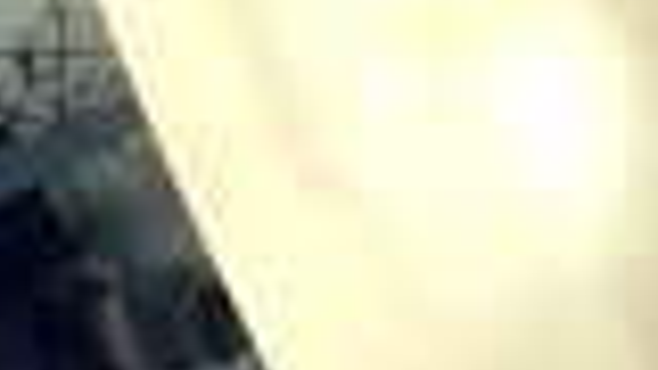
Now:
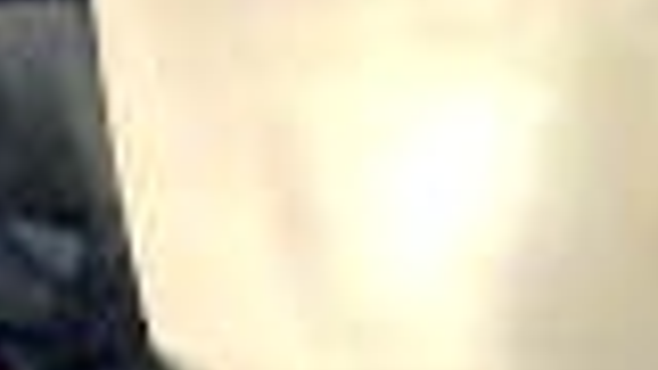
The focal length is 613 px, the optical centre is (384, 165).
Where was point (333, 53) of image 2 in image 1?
out of view
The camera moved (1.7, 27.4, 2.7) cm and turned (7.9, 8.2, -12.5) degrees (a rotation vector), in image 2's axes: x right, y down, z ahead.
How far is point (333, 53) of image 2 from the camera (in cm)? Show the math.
Match in image 1: out of view, so can't triangulate
Depth ≈ 17.6 cm
